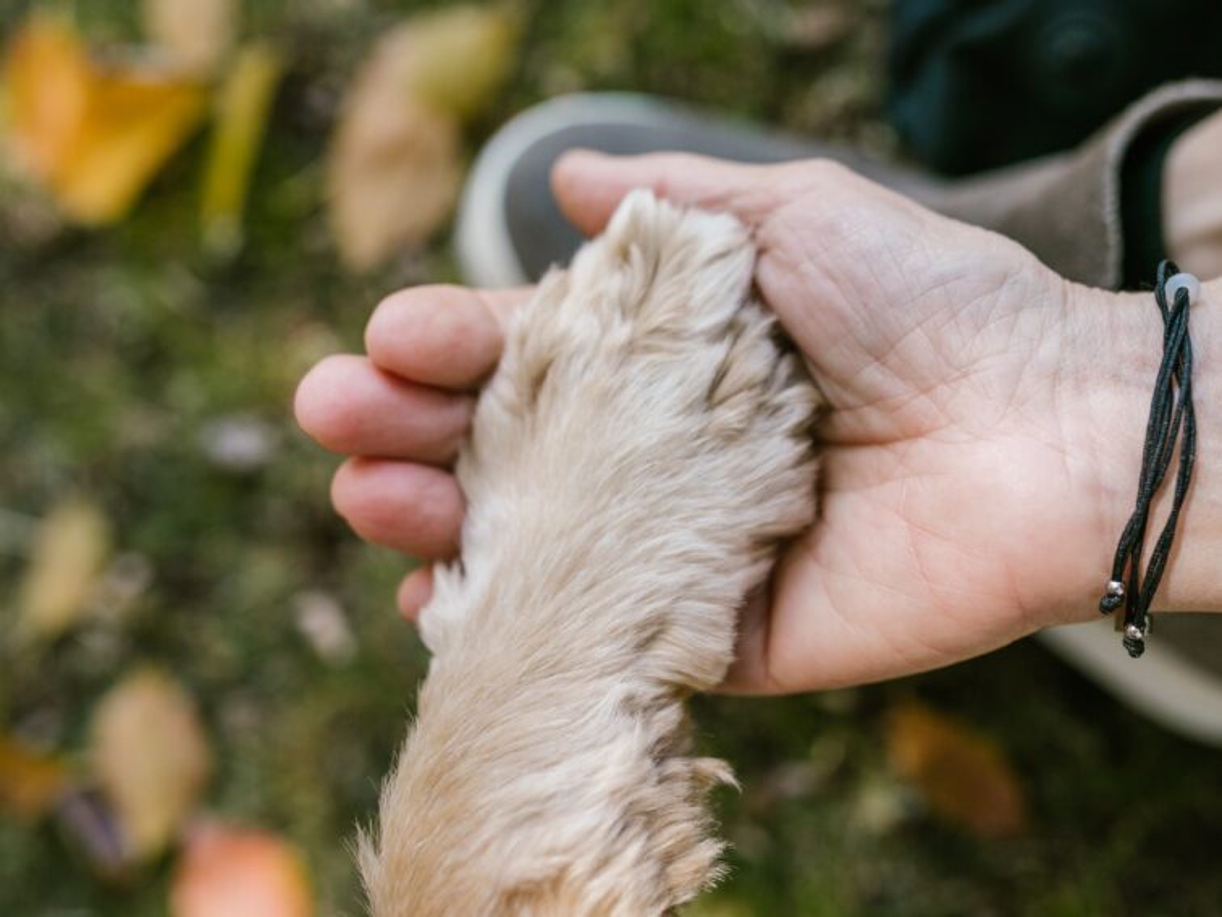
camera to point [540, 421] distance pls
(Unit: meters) Somewhere near 0.357 m.
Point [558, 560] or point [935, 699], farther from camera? Point [935, 699] is further away.
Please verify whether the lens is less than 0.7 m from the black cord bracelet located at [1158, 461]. yes
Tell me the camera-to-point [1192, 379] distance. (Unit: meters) The depth is 0.346 m.
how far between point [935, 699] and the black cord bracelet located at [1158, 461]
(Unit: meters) I'd say 0.173 m.
